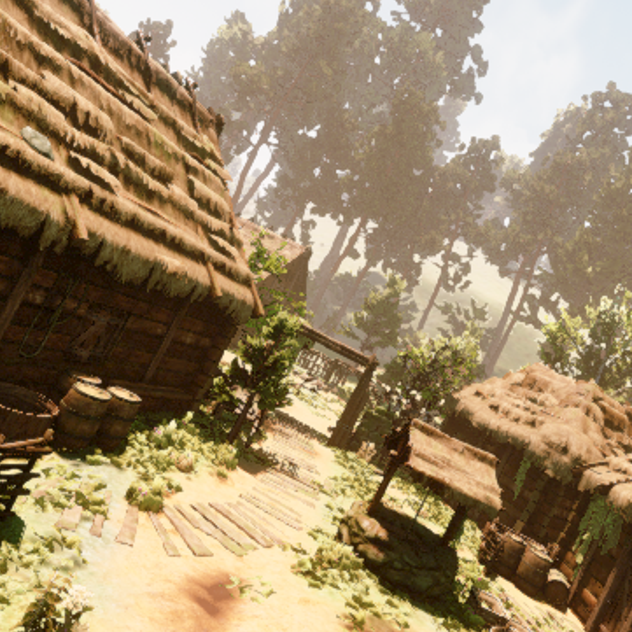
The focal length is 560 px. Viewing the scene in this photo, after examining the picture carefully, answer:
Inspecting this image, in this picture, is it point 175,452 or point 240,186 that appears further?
point 240,186

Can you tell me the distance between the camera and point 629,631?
1158 cm

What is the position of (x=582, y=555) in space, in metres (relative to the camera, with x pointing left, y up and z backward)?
(-7.58, -6.82, -14.94)

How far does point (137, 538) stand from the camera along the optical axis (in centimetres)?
843

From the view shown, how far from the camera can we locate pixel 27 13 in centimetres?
1121

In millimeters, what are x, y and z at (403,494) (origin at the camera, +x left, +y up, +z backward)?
(-2986, -5964, -18334)

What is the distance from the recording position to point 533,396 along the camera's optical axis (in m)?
19.9

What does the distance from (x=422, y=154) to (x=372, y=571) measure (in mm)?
57336

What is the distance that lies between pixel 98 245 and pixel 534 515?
1469cm

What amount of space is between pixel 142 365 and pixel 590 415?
1440 centimetres

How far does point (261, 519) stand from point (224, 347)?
5496 millimetres

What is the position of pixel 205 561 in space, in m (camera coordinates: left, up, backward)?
(1.60, -3.69, -8.63)

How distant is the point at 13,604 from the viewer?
6.11 meters

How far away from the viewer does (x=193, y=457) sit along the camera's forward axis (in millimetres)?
12056

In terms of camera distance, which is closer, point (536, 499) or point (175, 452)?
point (175, 452)

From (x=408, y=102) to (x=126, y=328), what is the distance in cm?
5489

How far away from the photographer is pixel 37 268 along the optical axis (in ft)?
33.8

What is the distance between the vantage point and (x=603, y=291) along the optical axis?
58644mm

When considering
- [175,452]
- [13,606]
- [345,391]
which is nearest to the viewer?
[13,606]

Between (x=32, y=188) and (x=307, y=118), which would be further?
(x=307, y=118)

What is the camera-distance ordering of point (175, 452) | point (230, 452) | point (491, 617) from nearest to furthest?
point (491, 617)
point (175, 452)
point (230, 452)

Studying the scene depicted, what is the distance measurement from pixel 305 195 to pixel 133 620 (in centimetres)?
5977

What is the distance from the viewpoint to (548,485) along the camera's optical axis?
55.9ft
